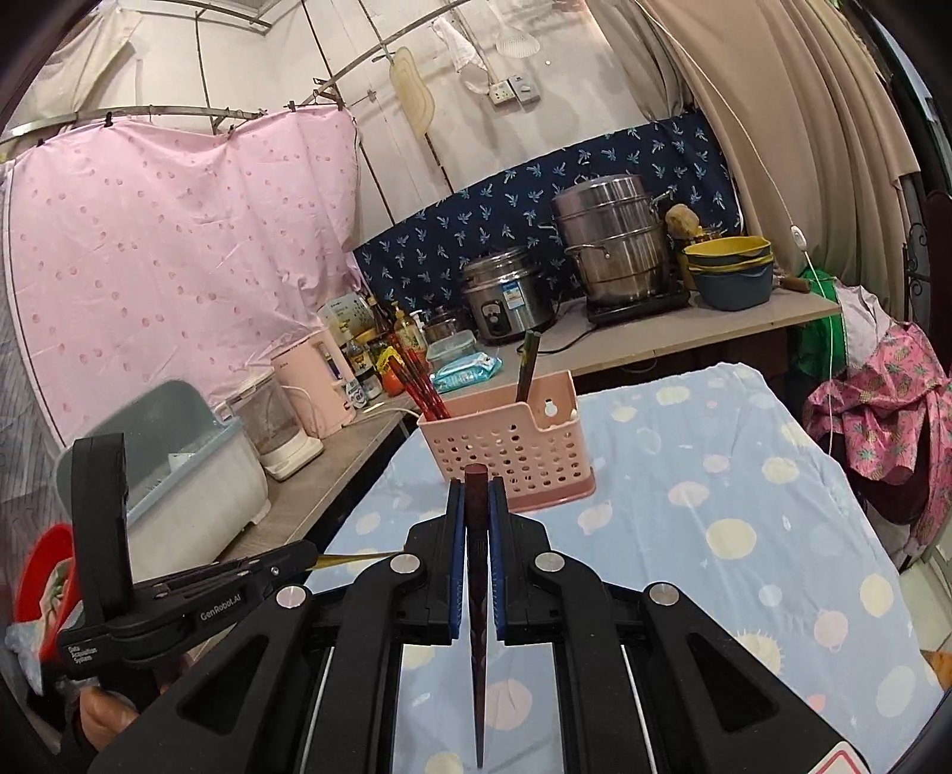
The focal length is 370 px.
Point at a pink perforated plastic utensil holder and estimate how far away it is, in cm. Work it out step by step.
Location: (512, 453)
Edges: (436, 462), (581, 424)
Span in the image = sqrt((581 - 436)^2 + (462 - 424)^2) = 150 px
Physical span ≈ 18.1 cm
Distance = focal length * physical span / span in the image = 370 * 18.1 / 150 = 44.6 cm
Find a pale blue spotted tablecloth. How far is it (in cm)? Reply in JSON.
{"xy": [744, 536], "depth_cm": 27.3}
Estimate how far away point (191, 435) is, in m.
0.60
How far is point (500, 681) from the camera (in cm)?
25.0
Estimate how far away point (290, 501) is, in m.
0.61
